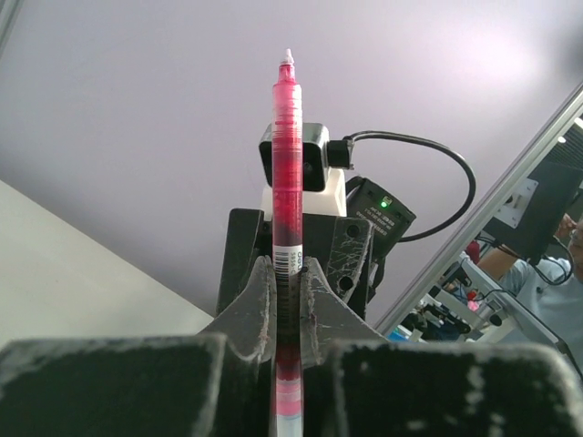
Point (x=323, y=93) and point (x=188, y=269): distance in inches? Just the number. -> 19.4
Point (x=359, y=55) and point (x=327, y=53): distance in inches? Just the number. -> 2.5
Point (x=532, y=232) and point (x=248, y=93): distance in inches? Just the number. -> 26.4
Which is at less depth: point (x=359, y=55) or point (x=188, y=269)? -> point (x=359, y=55)
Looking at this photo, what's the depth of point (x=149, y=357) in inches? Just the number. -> 1.3
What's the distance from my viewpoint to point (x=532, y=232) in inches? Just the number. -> 32.6
